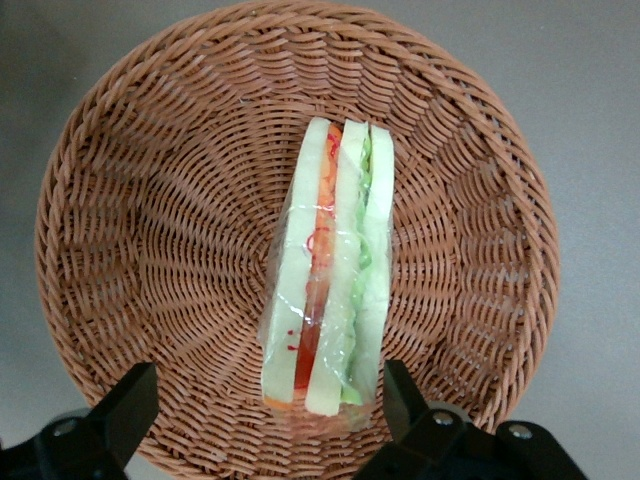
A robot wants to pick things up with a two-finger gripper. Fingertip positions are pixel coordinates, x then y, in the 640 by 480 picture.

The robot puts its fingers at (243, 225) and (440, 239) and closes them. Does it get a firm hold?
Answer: Yes

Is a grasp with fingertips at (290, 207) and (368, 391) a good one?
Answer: No

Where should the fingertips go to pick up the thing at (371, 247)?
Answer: [[260, 256], [416, 270]]

